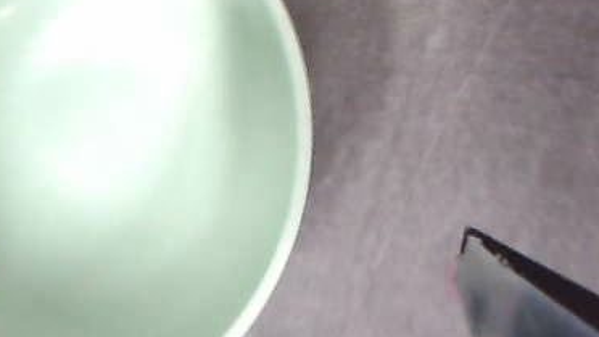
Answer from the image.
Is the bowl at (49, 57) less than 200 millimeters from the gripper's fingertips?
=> yes
